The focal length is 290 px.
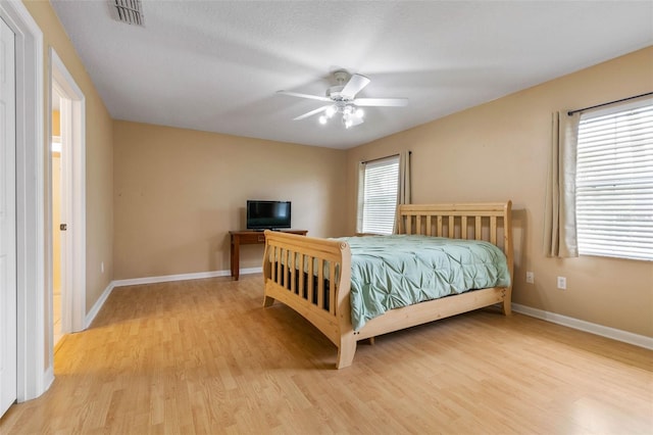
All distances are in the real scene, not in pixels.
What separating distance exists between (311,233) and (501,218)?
337 centimetres

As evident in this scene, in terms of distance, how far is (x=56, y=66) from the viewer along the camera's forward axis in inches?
78.2

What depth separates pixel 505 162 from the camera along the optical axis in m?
3.32

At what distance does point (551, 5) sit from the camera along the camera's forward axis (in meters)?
1.87

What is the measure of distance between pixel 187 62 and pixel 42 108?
1.22 meters

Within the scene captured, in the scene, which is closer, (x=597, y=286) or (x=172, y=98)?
(x=597, y=286)

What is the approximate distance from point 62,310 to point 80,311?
4.9 inches

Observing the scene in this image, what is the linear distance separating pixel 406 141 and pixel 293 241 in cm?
285

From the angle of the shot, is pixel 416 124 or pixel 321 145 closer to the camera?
pixel 416 124

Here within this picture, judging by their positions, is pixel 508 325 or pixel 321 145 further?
pixel 321 145

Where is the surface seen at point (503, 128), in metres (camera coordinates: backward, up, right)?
(-3.35, 1.03, 2.04)

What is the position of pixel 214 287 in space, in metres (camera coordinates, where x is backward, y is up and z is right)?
(-4.14, -1.00, -1.59)

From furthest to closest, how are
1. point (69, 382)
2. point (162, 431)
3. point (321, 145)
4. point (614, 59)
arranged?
point (321, 145), point (614, 59), point (69, 382), point (162, 431)

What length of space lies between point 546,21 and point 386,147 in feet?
9.98

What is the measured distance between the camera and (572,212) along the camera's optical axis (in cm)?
273

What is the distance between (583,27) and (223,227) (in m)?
4.80

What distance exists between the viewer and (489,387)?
181 centimetres

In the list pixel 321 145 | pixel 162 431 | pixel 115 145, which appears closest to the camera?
pixel 162 431

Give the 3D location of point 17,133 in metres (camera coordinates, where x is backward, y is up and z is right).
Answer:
(-1.58, 0.46, -1.68)

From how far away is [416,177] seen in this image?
4.43 metres

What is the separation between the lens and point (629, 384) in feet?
6.04

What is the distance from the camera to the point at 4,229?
1479mm

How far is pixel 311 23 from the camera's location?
204 cm
